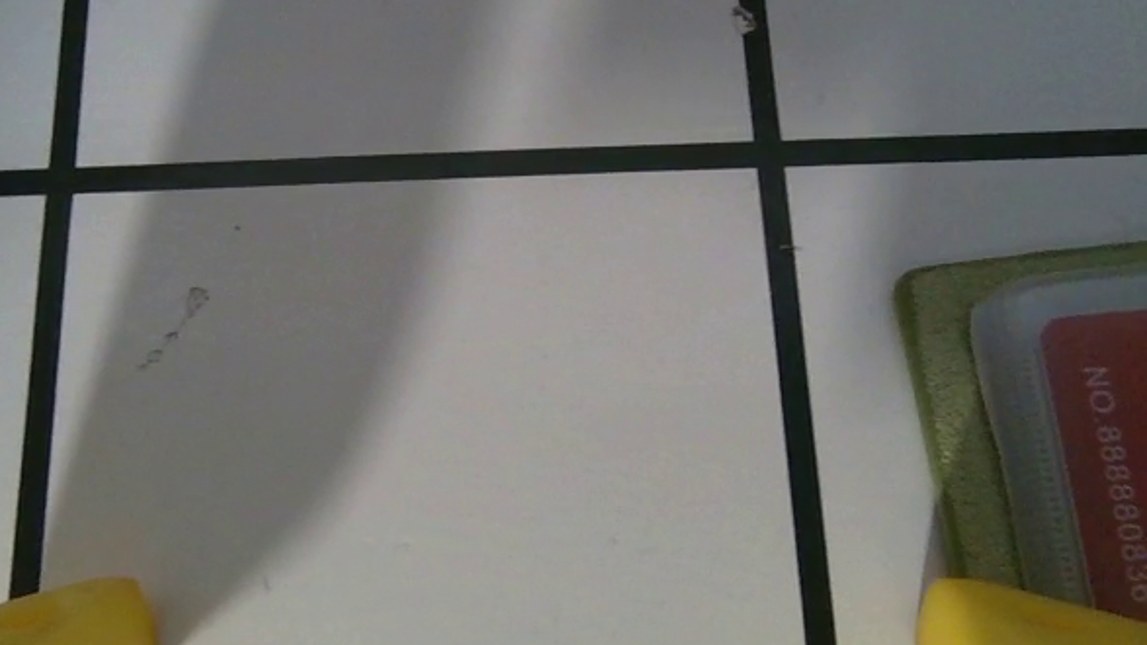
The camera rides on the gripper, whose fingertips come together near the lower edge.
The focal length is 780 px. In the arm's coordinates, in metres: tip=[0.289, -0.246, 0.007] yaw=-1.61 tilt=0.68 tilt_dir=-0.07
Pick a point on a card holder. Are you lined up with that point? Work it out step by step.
Card holder: at (933, 413)
Going straight down, the gripper lands at: (529, 617)
Error right in the image ≈ 0.053 m
Error up in the image ≈ 0.025 m
Image right, in the arm's axes = (cos(yaw), sin(yaw)) = (cos(-1.61), sin(-1.61)) = (-0.039, -0.999)
Image up, in the arm's axes = (-sin(yaw), cos(yaw)) = (0.999, -0.039)
Move = error right * image right + error up * image up = 0.053 * (-0.039, -0.999) + 0.025 * (0.999, -0.039) = (0.023, -0.054) m
Target = tip + move = (0.289, -0.246) + (0.023, -0.054) = (0.312, -0.300) m
Distance to move = sqrt(0.023^2 + (-0.054)^2) = 0.059 m
Lined up (within 0.02 m)? 0.059 >= 0.02, so no
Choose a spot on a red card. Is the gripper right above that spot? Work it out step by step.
Red card: at (1097, 454)
Going straight down, the gripper lands at: (529, 617)
Error right in the image ≈ 0.068 m
Error up in the image ≈ 0.020 m
Image right, in the arm's axes = (cos(yaw), sin(yaw)) = (cos(-1.61), sin(-1.61)) = (-0.039, -0.999)
Image up, in the arm's axes = (-sin(yaw), cos(yaw)) = (0.999, -0.039)
Move = error right * image right + error up * image up = 0.068 * (-0.039, -0.999) + 0.020 * (0.999, -0.039) = (0.017, -0.069) m
Target = tip + move = (0.289, -0.246) + (0.017, -0.069) = (0.306, -0.315) m
Distance to move = sqrt(0.017^2 + (-0.069)^2) = 0.071 m
Lined up (within 0.02 m)? 0.071 >= 0.02, so no
